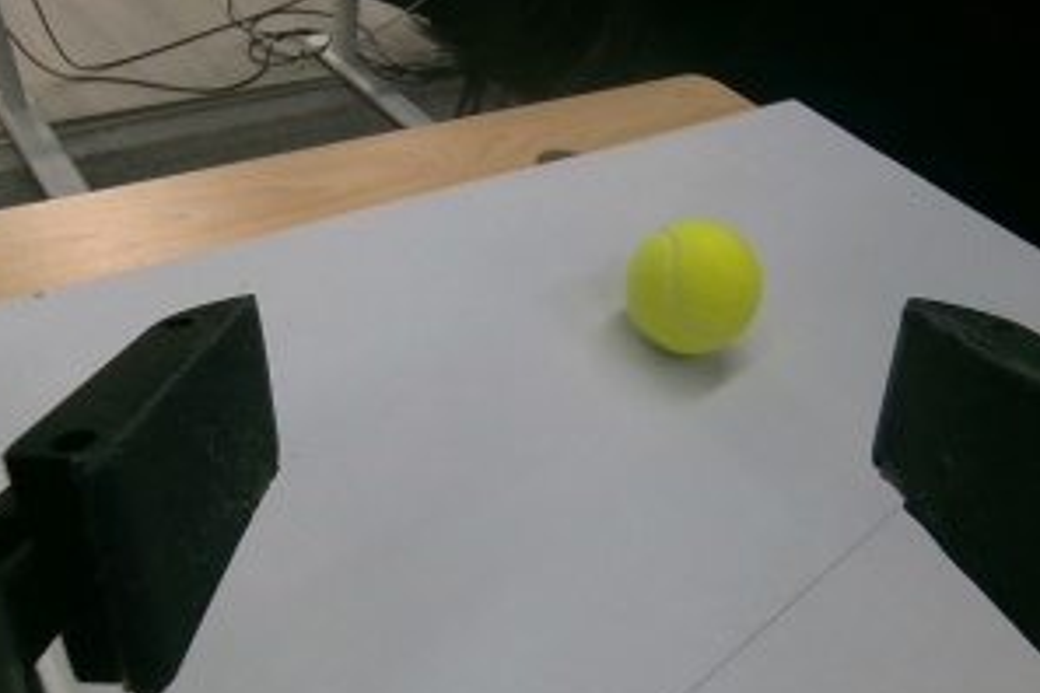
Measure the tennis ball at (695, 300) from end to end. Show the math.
Real size ≈ 6.3 cm
Endpoints: (695, 218), (695, 351)
Apparent size = 351 - 218 = 133 px
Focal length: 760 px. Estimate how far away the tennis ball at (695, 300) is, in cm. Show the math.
Depth = focal length · real size / apparent size = 760 · 6.3 / 133 = 36.0 cm
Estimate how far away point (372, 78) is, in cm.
199.4
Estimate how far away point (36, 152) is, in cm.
146.6
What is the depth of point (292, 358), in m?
0.340
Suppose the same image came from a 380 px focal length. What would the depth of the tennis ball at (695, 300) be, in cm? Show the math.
Depth = focal length · real size / apparent size = 380 · 6.3 / 133 = 18.0 cm
